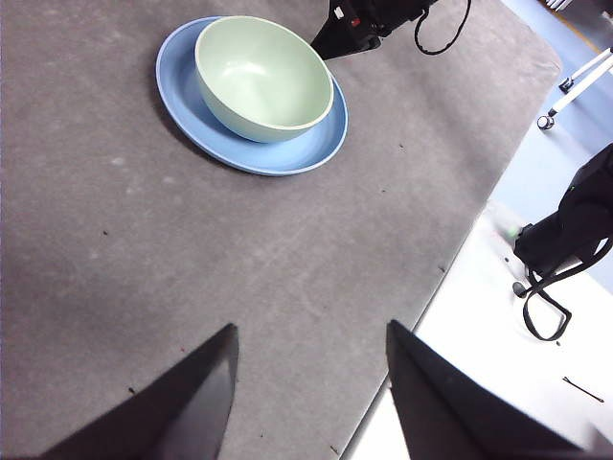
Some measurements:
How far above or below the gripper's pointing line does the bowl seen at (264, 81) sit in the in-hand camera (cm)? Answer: Approximately 5.6 cm up.
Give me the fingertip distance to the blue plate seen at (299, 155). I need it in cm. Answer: 34.9 cm in a straight line.
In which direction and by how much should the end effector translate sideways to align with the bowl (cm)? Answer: Looks like 5.6 cm left.
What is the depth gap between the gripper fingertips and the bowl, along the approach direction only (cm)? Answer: 41.0 cm ahead.
